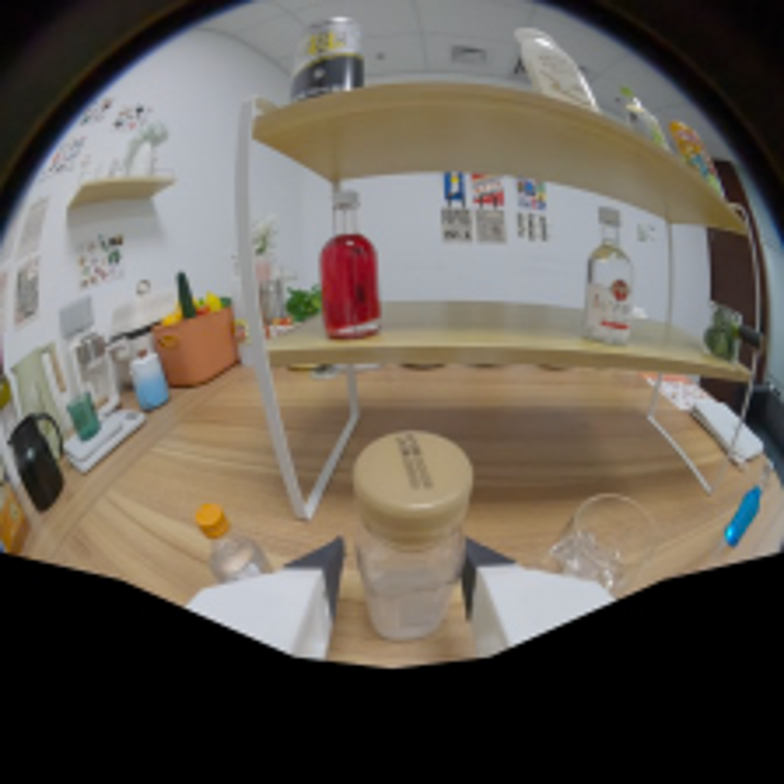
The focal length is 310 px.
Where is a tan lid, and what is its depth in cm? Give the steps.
Pixel: (411, 488)
Edges: (355, 490), (470, 490)
Apparent span = 470 - 355 = 115 px
True span: about 3.6 cm
Distance = focal length * true span / apparent span = 310 * 3.6 / 115 = 9.7 cm
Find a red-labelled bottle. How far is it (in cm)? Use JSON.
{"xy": [348, 264], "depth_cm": 17.4}
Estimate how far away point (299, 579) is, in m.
0.084
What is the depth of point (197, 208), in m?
0.840
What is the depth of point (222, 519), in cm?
13.4
